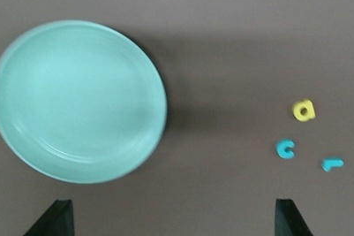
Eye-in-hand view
<question>How far left or right should I steer the arm to line up with the green plate at x=77, y=101? Report lengths in meters.</question>
<answer>left 0.135</answer>
